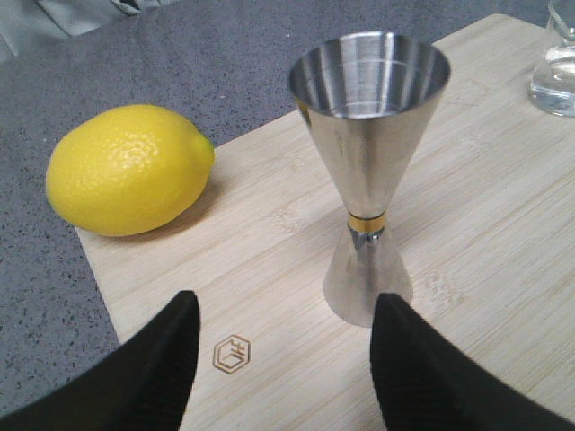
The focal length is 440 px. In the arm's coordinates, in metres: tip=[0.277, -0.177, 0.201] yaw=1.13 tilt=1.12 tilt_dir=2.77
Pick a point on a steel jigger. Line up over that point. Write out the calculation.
Steel jigger: pixel (368, 171)
Where the gripper would land: (306, 421)
Offset right in the image ~ 0.027 m
Offset up in the image ~ 0.045 m
Image right, in the arm's axes = (cos(yaw), sin(yaw)) = (cos(1.13), sin(1.13)) = (0.427, 0.904)
Image up, in the arm's axes = (-sin(yaw), cos(yaw)) = (-0.904, 0.427)
Move = offset right * image right + offset up * image up = 0.027 * (0.427, 0.904) + 0.045 * (-0.904, 0.427) = (-0.029, 0.044) m
Target = tip + move = (0.277, -0.177) + (-0.029, 0.044) = (0.248, -0.133) m
Distance to move = sqrt((-0.029)**2 + 0.044**2) = 0.053 m
Lined up before moving (within 0.02 m)? 0.053 >= 0.02, so no
